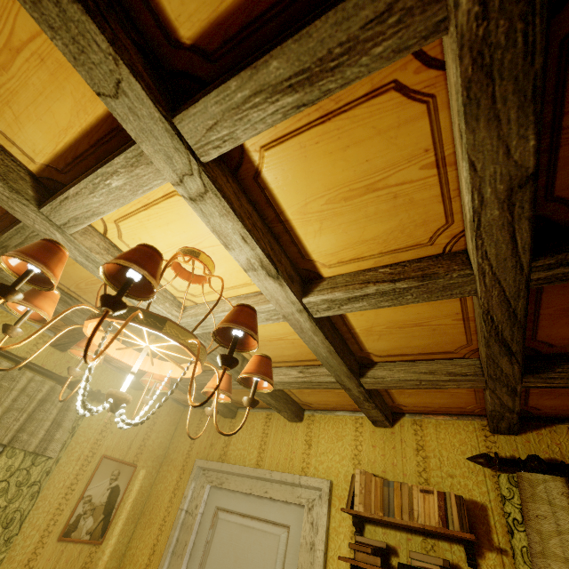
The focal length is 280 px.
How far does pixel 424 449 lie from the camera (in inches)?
85.8

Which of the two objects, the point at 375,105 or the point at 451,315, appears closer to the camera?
the point at 375,105

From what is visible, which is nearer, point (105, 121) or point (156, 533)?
point (105, 121)

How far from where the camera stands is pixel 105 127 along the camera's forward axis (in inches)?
39.0

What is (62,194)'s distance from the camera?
112 cm

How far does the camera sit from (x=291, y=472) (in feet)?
8.32

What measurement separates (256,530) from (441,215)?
112 inches

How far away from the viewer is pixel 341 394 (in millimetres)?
2373

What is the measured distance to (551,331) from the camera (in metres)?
1.31

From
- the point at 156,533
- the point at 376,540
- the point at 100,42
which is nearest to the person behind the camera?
the point at 100,42

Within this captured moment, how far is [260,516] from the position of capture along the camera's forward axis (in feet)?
8.12

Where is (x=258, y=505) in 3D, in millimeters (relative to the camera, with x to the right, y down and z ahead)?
(-234, 1970, 2537)

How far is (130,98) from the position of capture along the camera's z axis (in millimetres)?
776

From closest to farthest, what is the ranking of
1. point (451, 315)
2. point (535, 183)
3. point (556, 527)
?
point (535, 183)
point (451, 315)
point (556, 527)

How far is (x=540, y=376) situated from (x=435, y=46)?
1.56 metres

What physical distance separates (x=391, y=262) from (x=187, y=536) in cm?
309

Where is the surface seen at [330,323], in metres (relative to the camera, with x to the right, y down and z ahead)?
(0.25, 0.22, 1.58)

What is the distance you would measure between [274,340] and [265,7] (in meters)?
1.60

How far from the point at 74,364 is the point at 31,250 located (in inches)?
95.2

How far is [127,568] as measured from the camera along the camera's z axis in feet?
8.79

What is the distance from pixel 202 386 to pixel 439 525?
1.97 meters

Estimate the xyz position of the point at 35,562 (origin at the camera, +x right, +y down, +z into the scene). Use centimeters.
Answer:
(-197, 219, 224)

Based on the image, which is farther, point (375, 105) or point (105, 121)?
point (105, 121)
